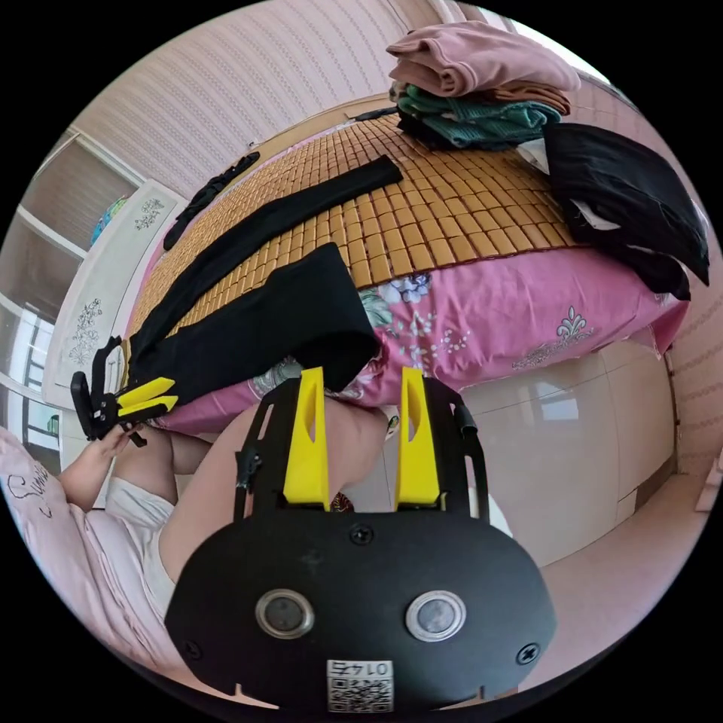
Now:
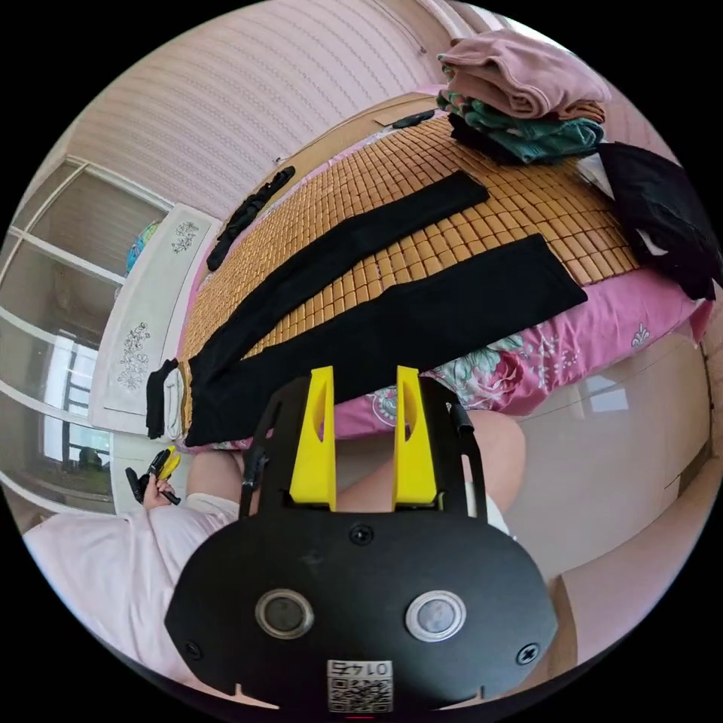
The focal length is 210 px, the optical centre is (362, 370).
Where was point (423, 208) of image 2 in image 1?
[335, 190]
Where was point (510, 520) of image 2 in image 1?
hidden
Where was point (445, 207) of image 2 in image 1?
[354, 188]
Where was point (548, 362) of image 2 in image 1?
[424, 343]
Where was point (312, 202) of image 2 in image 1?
[258, 186]
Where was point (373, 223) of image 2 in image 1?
[289, 205]
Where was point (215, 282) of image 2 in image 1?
[166, 262]
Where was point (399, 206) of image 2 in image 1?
[317, 189]
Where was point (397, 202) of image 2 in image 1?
[319, 185]
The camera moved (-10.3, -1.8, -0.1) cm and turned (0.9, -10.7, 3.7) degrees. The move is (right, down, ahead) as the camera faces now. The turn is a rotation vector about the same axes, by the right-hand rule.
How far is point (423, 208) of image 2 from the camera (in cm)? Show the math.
Same point in image 1: (335, 190)
Lens distortion: too large to triangulate
Depth by eye ≈ 25.6 cm
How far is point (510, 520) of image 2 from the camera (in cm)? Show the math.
Same point in image 1: hidden, so can't triangulate
Depth by eye ≈ 41.7 cm
